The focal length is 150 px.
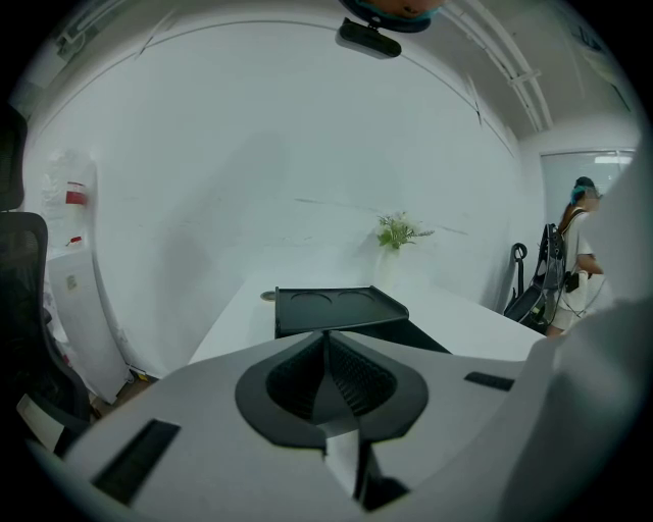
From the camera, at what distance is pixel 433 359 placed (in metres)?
0.062

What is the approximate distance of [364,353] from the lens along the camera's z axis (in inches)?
2.96

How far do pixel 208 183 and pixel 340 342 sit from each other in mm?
608

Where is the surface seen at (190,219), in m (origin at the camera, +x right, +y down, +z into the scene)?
(-0.473, -0.139, 0.423)

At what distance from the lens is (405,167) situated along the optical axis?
0.570m

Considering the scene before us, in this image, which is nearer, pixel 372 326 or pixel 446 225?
pixel 372 326

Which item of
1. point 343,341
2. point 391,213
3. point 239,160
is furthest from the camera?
point 391,213

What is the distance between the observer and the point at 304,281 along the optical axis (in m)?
0.572

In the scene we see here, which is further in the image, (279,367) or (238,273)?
(238,273)

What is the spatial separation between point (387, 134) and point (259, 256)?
2.343 feet

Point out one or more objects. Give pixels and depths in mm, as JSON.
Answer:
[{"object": "black plastic box", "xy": [336, 307], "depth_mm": 282}]

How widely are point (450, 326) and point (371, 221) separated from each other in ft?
1.495

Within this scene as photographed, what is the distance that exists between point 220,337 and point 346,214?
0.525m

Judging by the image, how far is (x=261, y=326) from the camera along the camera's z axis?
11.94 inches

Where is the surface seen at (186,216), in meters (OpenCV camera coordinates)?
(-0.489, -0.151, 0.417)

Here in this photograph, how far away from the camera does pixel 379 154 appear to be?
532 millimetres

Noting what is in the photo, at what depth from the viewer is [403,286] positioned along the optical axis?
26.35 inches

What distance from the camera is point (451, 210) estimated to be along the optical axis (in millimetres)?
681
